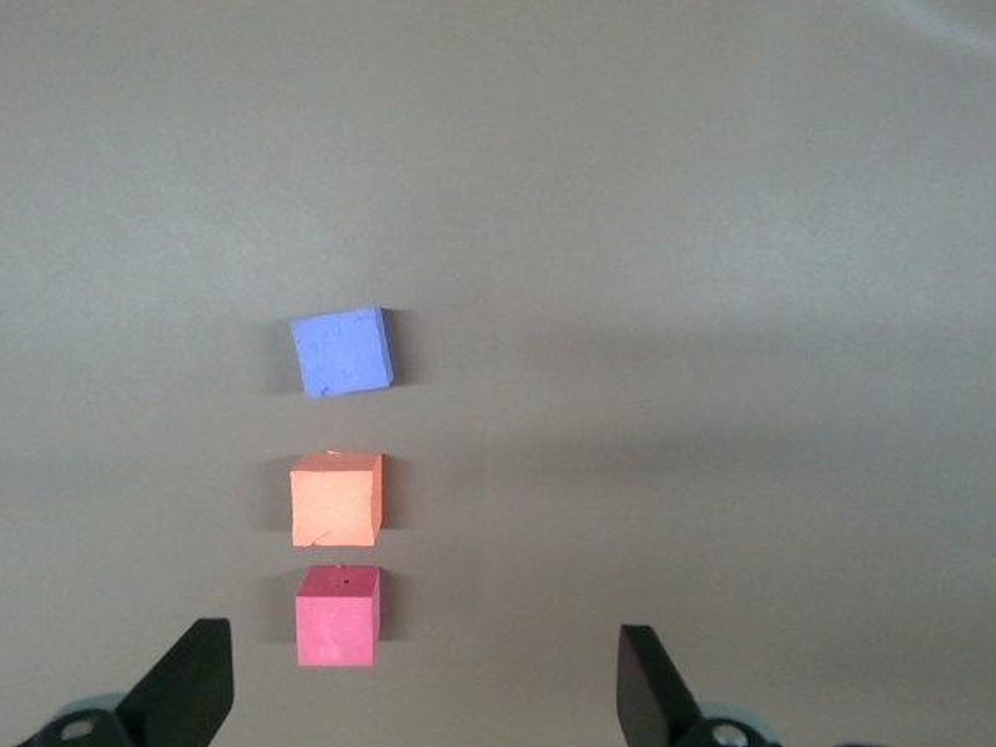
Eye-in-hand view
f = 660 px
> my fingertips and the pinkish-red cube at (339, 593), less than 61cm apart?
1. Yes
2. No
1
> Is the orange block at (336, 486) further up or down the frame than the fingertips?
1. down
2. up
2
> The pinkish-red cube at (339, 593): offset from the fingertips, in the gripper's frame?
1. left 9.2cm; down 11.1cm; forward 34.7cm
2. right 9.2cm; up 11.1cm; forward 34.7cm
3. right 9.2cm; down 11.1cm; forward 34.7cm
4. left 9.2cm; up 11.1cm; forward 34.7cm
1
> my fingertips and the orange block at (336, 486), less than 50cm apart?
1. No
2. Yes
2
